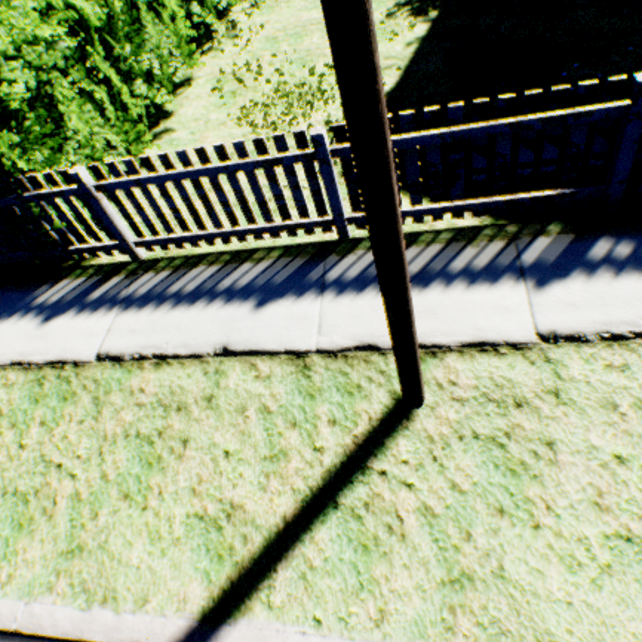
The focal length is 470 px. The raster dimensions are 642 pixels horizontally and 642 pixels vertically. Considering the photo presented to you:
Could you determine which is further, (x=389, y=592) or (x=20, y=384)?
(x=20, y=384)

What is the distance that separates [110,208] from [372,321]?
3.11 m

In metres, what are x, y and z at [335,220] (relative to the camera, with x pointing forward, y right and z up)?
(4.75, 0.14, 1.03)

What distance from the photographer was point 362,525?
126 inches

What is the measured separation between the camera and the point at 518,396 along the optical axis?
136 inches

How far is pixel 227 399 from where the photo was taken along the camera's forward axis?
13.1 ft

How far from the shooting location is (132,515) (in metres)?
3.59

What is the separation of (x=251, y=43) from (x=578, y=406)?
8896mm

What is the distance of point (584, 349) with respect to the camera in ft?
11.7

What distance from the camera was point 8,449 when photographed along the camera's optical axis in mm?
4203

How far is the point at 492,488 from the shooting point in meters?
3.15

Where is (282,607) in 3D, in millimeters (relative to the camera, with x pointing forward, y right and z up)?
(3019, -239, -1725)

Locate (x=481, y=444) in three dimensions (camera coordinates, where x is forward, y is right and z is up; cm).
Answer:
(333, 109, -83)

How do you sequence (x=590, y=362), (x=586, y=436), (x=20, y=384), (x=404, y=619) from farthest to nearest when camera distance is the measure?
(x=20, y=384), (x=590, y=362), (x=586, y=436), (x=404, y=619)

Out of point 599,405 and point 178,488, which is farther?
point 178,488

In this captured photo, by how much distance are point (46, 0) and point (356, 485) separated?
659 centimetres

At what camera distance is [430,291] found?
422 cm

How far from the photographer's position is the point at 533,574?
2.83 metres

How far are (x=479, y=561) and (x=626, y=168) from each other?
334 cm

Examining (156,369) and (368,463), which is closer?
(368,463)

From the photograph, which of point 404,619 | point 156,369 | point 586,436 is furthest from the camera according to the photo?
point 156,369

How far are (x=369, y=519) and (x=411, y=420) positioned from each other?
74 cm

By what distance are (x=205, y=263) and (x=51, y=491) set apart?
99.5 inches
